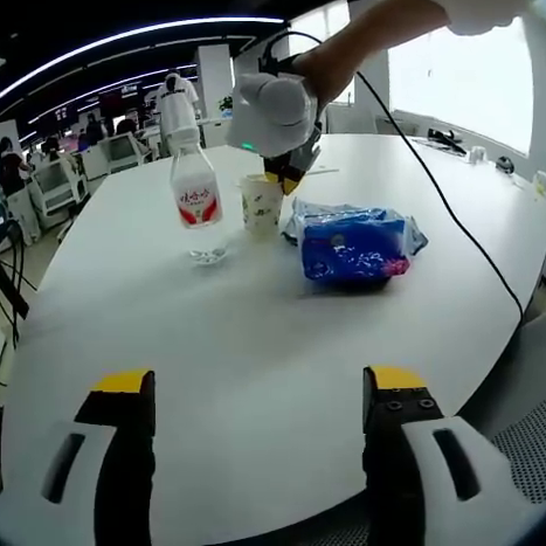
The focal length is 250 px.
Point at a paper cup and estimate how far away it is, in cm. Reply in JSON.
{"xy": [260, 194], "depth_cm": 32.4}
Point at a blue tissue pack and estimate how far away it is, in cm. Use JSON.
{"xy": [348, 242], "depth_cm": 27.9}
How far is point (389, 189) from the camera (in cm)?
50.3
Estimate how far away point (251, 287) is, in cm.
28.8
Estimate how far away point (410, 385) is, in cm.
8.1
